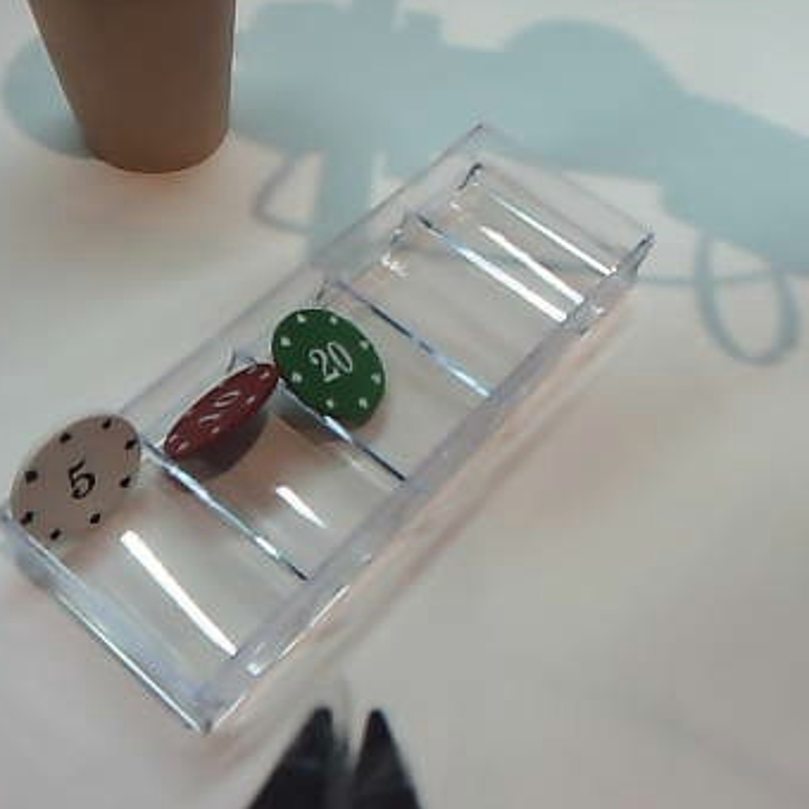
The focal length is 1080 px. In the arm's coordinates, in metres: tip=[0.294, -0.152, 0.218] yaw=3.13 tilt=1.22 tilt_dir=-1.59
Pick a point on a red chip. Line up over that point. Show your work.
Red chip: pixel (220, 417)
Where the gripper would land: below the picture
Gap right in the picture ≈ -0.050 m
Gap up in the picture ≈ 0.141 m
Picture right, in the arm's axes = (cos(yaw), sin(yaw)) = (cos(3.13), sin(3.13)) = (-1.000, 0.012)
Picture up, in the arm's axes = (-sin(yaw), cos(yaw)) = (-0.012, -1.000)
Move = gap right × picture right + gap up × picture up = -0.050 × (-1.000, 0.012) + 0.141 × (-0.012, -1.000) = (0.048, -0.142) m
Target = tip + move = (0.294, -0.152) + (0.048, -0.142) = (0.342, -0.294) m
Distance to move = √(0.048² + (-0.142)²) = 0.150 m
Lined up before the move (within 0.02 m)? 0.150 ≥ 0.02, so no
